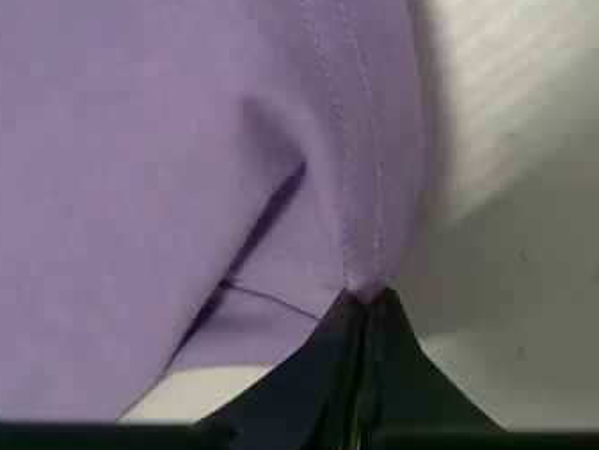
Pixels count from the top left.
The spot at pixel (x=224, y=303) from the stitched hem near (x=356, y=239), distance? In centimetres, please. I'd say 4 cm.
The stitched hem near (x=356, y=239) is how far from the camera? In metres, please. About 0.15 m from the camera.
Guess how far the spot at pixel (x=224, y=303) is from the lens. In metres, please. That's 0.18 m.
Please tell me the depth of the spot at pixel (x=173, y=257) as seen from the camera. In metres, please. 0.18 m, roughly.
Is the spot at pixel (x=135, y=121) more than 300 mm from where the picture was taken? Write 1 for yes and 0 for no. 0
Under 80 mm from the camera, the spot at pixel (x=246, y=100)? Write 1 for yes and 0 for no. 0
